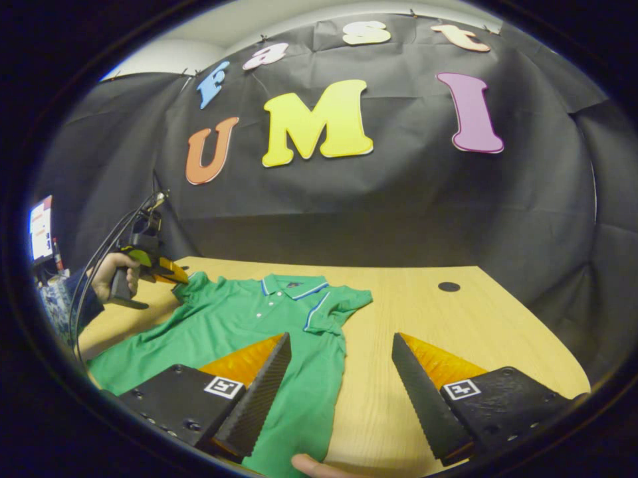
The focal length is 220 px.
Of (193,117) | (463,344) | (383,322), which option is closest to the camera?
(463,344)

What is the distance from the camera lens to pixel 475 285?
39.3cm

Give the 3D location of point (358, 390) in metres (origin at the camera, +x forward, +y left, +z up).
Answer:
(0.192, -0.041, -0.208)

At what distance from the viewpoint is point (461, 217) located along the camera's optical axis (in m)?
0.467

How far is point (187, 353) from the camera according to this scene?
252 millimetres

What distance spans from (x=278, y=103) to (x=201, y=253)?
0.739 metres

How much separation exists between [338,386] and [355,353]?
0.239 ft

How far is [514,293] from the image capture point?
16.37 inches

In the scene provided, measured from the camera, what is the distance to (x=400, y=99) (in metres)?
0.451

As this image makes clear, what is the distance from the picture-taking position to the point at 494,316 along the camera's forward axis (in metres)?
0.265

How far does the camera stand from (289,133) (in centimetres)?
59.8

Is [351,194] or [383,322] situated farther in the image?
[351,194]

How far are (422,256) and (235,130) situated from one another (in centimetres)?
83.1

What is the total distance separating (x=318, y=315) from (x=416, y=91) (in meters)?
0.698

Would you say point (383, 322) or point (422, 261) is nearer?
point (383, 322)

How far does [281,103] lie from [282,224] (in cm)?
49.1

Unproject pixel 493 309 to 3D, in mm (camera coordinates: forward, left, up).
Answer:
(285, -331, -154)

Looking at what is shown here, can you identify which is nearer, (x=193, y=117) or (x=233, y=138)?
(x=233, y=138)

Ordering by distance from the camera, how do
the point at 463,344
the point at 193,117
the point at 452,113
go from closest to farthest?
the point at 463,344 < the point at 452,113 < the point at 193,117

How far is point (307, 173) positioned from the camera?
589 mm

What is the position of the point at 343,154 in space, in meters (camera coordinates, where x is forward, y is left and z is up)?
(0.543, -0.061, 0.265)

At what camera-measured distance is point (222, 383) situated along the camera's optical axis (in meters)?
0.066

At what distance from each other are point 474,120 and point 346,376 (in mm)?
687
